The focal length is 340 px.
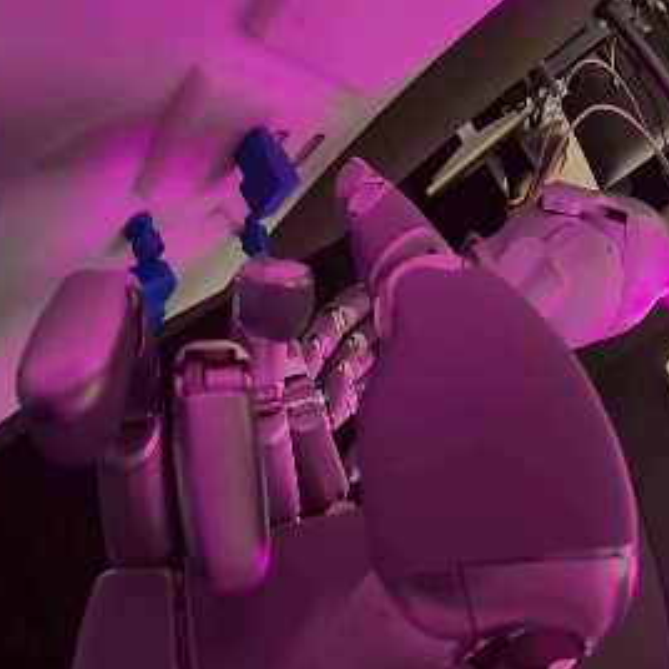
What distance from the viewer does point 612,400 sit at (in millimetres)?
1738

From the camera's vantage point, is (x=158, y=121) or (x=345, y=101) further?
(x=345, y=101)

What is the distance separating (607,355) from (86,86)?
9.564ft

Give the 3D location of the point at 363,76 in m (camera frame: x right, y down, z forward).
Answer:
(0.013, -0.104, 0.149)

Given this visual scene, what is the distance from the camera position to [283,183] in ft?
0.406

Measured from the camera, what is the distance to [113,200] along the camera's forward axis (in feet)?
0.358

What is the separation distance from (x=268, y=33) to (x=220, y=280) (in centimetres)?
25.7

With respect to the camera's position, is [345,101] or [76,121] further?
[345,101]

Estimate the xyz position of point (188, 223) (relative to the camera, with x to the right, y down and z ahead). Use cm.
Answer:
(-8.1, -4.8, 17.3)

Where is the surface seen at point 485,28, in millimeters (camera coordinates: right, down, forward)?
(111, -184, 195)

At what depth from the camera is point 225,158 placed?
0.131m

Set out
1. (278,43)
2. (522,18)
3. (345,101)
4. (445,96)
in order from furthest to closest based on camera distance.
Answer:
(445,96) > (522,18) > (345,101) > (278,43)

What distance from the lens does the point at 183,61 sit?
0.081 m

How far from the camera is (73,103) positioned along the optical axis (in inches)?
2.53

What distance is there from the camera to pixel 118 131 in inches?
3.34

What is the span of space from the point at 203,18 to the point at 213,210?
115 mm

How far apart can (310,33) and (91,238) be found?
0.105 meters

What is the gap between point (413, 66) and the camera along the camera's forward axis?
176mm

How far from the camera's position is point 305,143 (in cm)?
17.1

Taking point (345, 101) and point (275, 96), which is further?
point (345, 101)

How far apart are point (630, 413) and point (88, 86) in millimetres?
2465

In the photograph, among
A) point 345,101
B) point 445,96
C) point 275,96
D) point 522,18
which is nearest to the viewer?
point 275,96

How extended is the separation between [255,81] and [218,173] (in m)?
0.042
